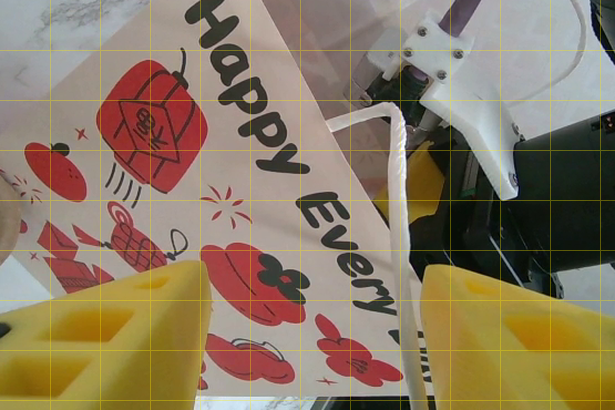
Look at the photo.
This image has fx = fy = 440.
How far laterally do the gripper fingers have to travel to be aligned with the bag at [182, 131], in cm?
left 5
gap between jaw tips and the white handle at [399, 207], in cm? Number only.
4
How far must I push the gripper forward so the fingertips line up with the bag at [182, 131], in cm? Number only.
8
